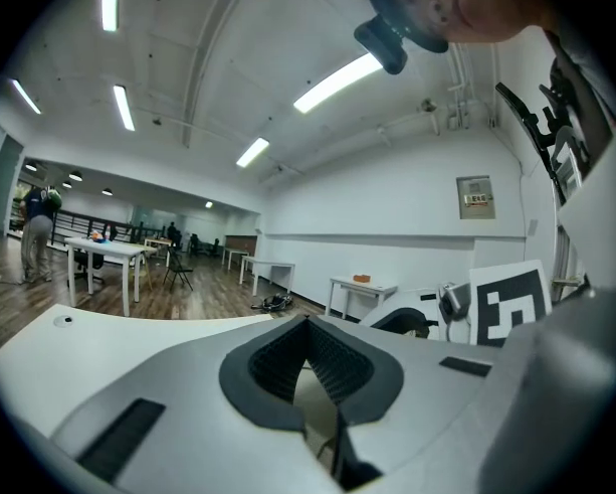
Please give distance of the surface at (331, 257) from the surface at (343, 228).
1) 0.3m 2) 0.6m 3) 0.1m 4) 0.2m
2)
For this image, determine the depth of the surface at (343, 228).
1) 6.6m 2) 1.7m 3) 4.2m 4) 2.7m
4)
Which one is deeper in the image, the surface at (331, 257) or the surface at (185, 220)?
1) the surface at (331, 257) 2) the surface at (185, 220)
2)
